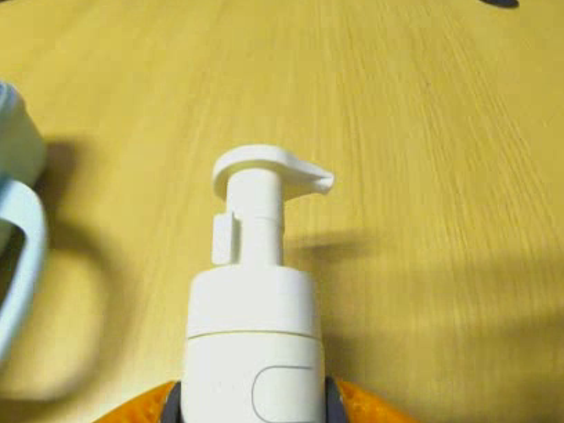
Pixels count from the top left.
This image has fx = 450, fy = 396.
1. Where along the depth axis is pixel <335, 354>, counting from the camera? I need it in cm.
Pixel <335, 354> sits about 21.1 centimeters away.
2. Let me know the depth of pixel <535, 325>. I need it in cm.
Estimated at 20.7 centimeters.
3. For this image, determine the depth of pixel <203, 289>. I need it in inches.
Roughly 5.5 inches.
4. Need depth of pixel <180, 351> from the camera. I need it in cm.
I'd estimate 21.8 centimeters.
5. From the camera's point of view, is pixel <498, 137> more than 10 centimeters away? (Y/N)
Y
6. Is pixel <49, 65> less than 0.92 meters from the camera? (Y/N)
Y
